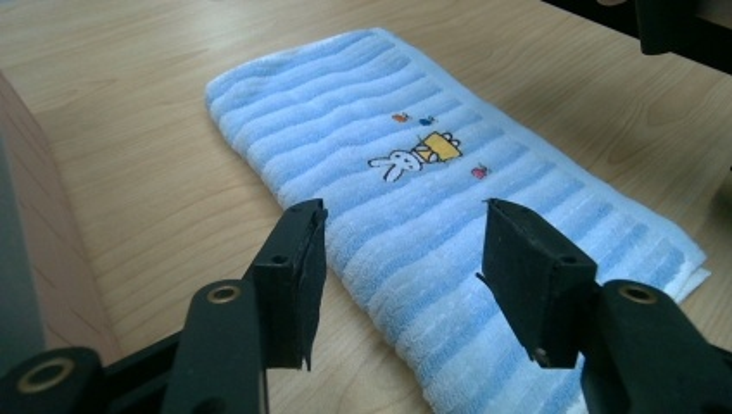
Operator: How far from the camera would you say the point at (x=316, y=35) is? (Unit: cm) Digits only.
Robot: 32.2
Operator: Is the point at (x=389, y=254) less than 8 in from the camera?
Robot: Yep.
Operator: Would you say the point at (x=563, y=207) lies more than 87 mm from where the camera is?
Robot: Yep.
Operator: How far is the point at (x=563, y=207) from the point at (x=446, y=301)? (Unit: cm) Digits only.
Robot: 9.0
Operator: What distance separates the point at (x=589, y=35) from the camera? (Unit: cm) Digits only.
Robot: 34.0
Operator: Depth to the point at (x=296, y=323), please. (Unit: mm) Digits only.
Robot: 73
